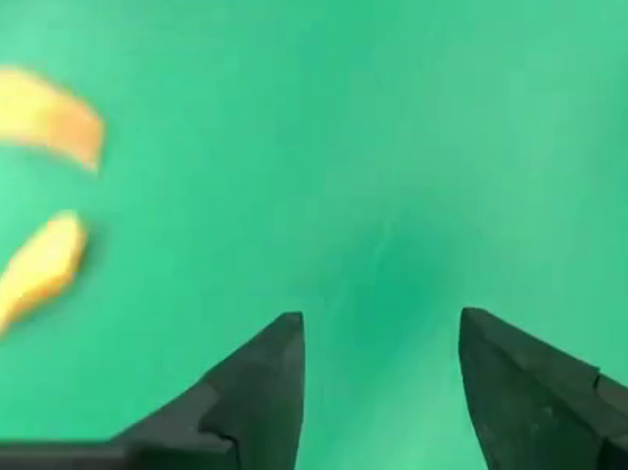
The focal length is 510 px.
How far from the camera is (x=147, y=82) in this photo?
22.6 centimetres

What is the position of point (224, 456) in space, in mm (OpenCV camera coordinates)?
(-10, 24, 54)

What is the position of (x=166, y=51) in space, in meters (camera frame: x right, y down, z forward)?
(-0.064, -0.080, 0.226)

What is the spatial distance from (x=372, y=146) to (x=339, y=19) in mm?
56

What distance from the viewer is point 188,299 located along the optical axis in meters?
0.220

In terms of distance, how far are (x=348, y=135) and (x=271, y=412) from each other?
157 millimetres

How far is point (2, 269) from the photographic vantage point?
23.1 centimetres

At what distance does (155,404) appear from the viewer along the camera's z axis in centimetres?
21.9

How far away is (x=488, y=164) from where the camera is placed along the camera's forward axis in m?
0.207

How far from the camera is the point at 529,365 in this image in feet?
0.251

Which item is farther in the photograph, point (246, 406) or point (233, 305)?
point (233, 305)

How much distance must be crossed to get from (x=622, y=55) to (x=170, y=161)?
0.191 m

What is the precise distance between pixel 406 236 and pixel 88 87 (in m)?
0.154

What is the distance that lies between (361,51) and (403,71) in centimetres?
2.0

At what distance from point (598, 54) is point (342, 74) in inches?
4.06

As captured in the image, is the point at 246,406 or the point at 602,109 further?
the point at 602,109

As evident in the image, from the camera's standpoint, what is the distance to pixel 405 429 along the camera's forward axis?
0.206 metres

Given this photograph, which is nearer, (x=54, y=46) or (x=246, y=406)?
(x=246, y=406)

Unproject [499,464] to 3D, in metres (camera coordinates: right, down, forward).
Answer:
(0.031, 0.039, 0.083)

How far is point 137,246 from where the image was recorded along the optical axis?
22.4cm

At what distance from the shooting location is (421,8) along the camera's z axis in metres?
0.213
